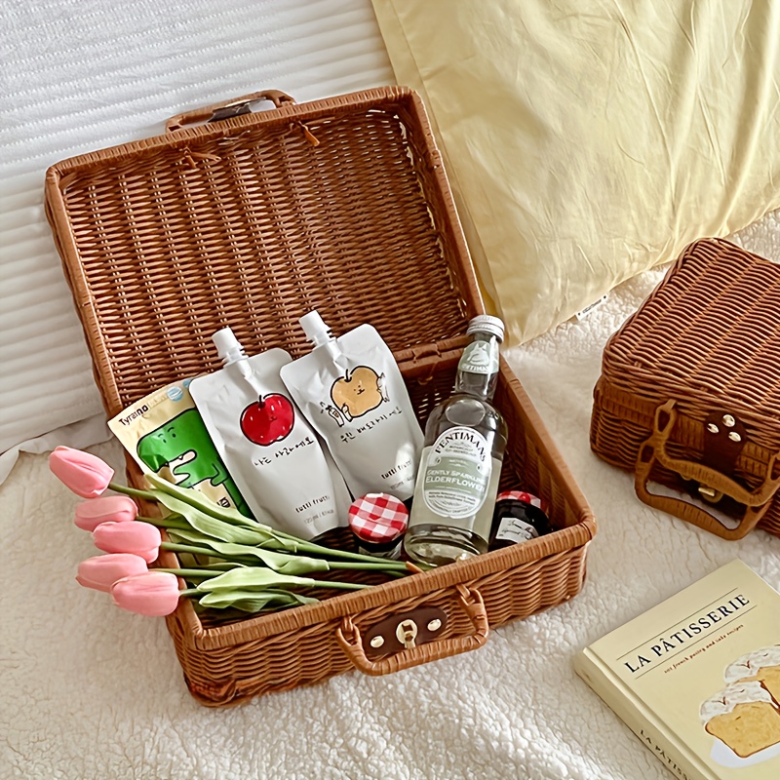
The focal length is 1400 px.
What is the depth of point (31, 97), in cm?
104.2
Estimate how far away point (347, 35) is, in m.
1.114
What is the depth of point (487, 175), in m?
1.101
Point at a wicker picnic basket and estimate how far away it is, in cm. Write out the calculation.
Pixel: (260, 277)
Endpoints: (197, 111), (450, 652)
Apparent span = √((450 - 197)² + (652 - 111)²) = 597 px
True span ≈ 44.7 cm
Depth = focal length · true span / apparent span = 1400 · 44.7 / 597 = 104.8 cm
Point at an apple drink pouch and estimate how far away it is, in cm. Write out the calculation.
Pixel: (270, 443)
Endpoints: (214, 335), (323, 532)
Apparent span = √((323 - 214)² + (532 - 335)²) = 225 px
True span ≈ 16.2 cm
Depth = focal length · true span / apparent span = 1400 · 16.2 / 225 = 100.8 cm
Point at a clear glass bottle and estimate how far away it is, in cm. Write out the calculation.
Pixel: (460, 457)
Endpoints: (439, 565), (489, 317)
Apparent span = √((489 - 439)² + (565 - 317)²) = 253 px
True span ≈ 17.4 cm
Depth = focal length · true span / apparent span = 1400 · 17.4 / 253 = 96.3 cm
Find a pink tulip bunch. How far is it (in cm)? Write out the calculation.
Pixel: (195, 534)
Endpoints: (75, 517), (409, 572)
Apparent span = √((409 - 75)² + (572 - 517)²) = 338 px
True span ≈ 21.4 cm
Depth = focal length · true span / apparent span = 1400 · 21.4 / 338 = 88.6 cm
